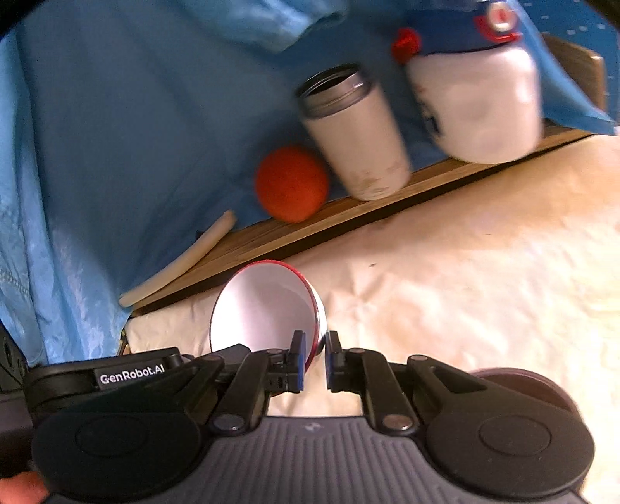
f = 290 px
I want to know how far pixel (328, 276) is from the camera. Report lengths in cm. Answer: Roughly 30.4 cm from the viewpoint.
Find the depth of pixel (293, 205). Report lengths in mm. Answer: Depth: 257 mm.
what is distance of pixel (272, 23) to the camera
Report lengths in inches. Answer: About 4.5 in.
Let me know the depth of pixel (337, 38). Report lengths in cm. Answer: I'd estimate 17.7 cm.
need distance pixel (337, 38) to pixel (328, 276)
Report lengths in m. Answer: approx 0.232 m
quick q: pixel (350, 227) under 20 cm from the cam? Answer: no
